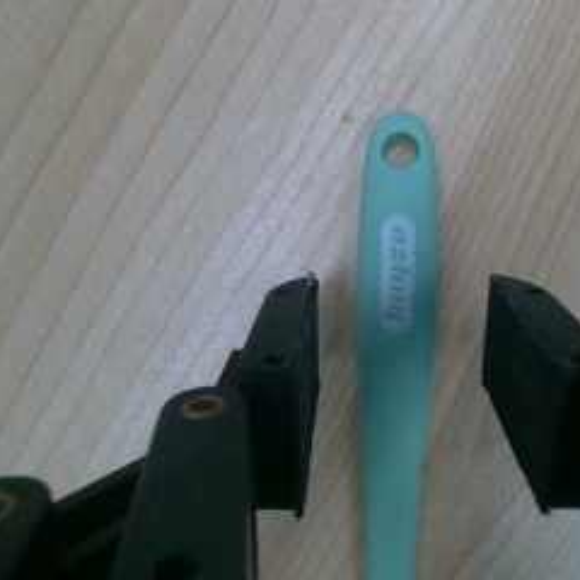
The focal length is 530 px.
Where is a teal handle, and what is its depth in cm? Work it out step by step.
Position in the image: (399, 257)
Endpoints: (358, 345), (433, 348)
Size in pixels = sqrt((433 - 358)**2 + (348 - 345)**2) = 75 px
Real size ~ 1.6 cm
Depth = focal length * real size / size in pixels = 530 * 1.6 / 75 = 11.3 cm
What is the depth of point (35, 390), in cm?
12.5
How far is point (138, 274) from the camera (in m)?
0.123
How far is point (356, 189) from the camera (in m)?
0.120
